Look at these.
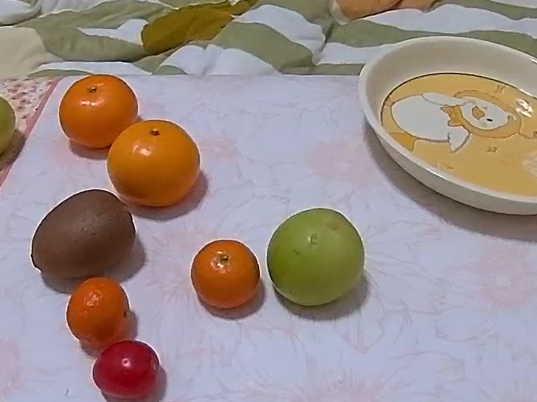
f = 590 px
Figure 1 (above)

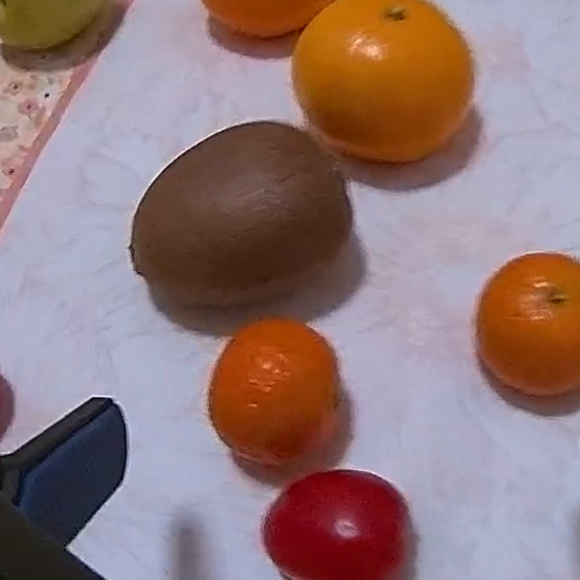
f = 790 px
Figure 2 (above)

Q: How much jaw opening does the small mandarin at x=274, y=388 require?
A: About 33 millimetres.
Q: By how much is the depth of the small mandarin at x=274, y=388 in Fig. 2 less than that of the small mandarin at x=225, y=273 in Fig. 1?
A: 131 millimetres.
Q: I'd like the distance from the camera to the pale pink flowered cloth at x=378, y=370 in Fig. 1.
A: About 302 millimetres.
